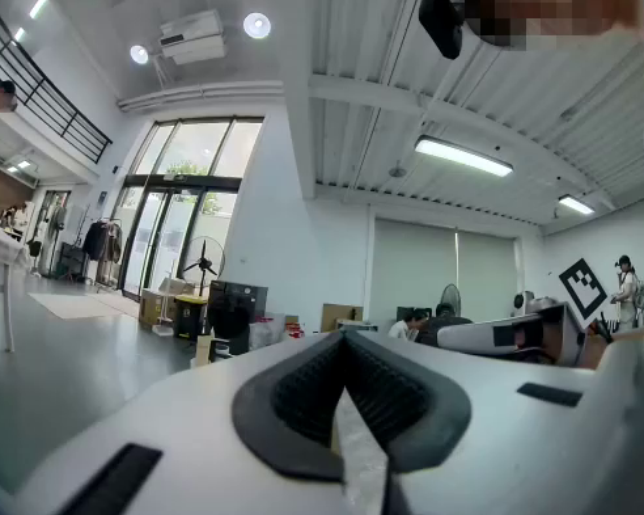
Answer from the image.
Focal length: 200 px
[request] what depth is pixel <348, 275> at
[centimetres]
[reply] 294.9 centimetres
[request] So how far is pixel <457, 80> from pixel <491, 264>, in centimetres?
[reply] 350.2 centimetres
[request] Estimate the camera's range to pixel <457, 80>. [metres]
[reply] 0.968 metres
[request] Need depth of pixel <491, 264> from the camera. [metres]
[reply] 3.121 metres
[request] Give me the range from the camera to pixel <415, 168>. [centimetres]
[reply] 224.9 centimetres
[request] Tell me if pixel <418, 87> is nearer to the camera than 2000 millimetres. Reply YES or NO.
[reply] YES
